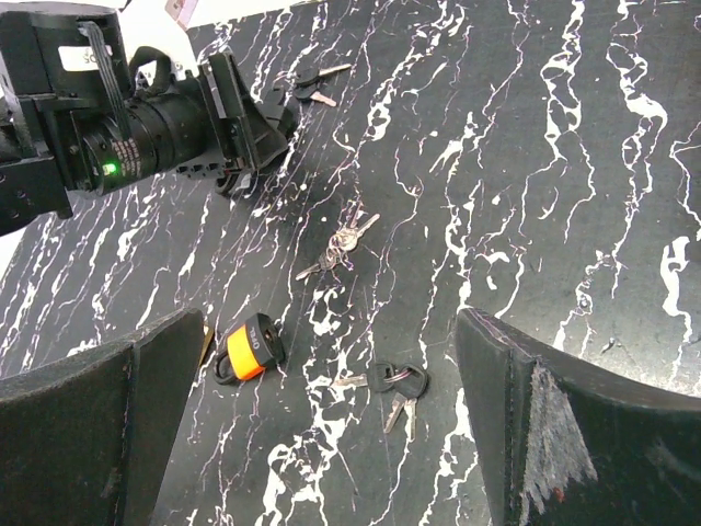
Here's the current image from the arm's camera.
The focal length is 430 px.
Between point (159, 397) and point (93, 491), the greater distance from the camera belongs to point (159, 397).
Of point (206, 183) and point (571, 305), the one farther from the camera is point (206, 183).
A string stretched from point (287, 80) to point (571, 305) would measure 393 mm.
Seen from the camera, point (325, 318) lies at a depth of 368 mm.
The distance between the lens and point (287, 80) is 501 mm.
Along the camera's viewing axis, point (368, 119) is 425 mm out.
